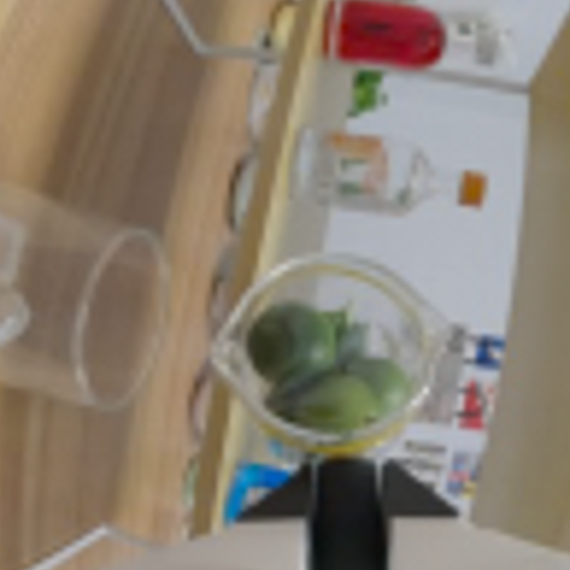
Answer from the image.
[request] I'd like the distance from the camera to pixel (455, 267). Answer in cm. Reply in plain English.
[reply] The distance from the camera to pixel (455, 267) is 198.3 cm.
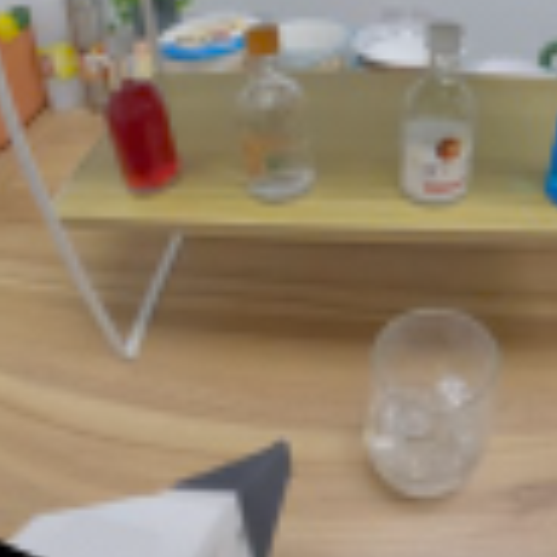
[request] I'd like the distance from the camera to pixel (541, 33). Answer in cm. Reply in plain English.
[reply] The distance from the camera to pixel (541, 33) is 174.3 cm.
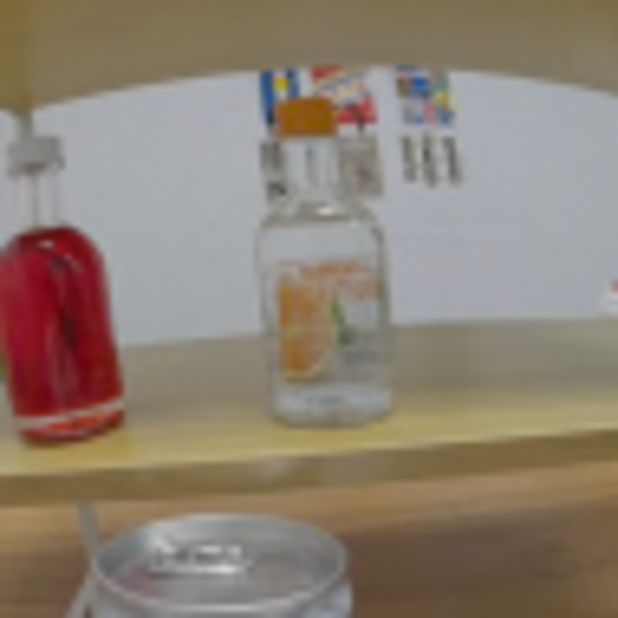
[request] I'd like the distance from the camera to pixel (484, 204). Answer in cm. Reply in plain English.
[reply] The distance from the camera to pixel (484, 204) is 200.0 cm.
